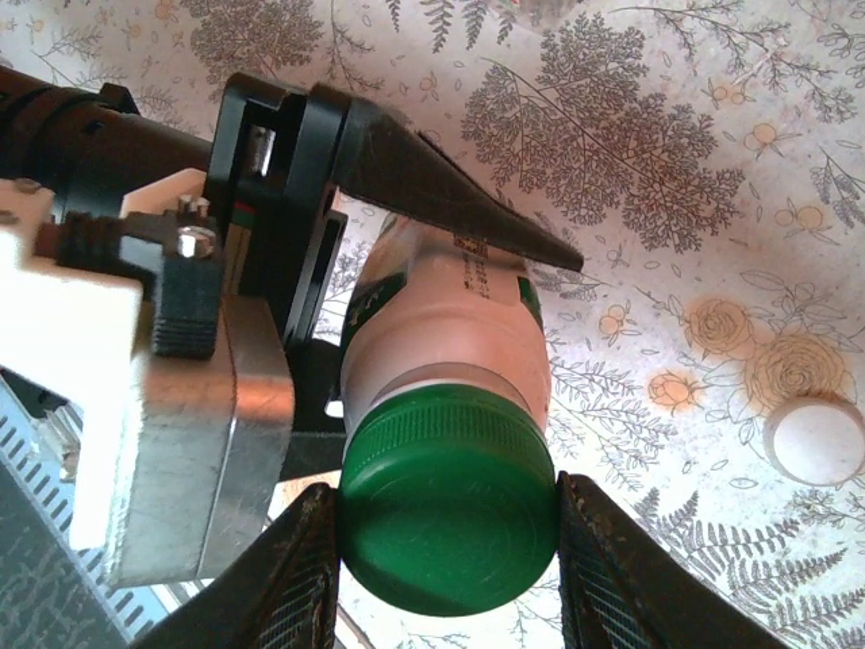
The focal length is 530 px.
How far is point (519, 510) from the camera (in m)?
0.089
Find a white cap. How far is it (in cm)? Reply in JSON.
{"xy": [817, 441], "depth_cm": 23.8}
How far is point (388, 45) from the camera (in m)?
0.315
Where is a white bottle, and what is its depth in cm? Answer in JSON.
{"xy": [453, 325], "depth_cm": 11.6}
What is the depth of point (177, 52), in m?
0.353
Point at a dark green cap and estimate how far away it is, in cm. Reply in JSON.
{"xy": [448, 509], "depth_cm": 9.0}
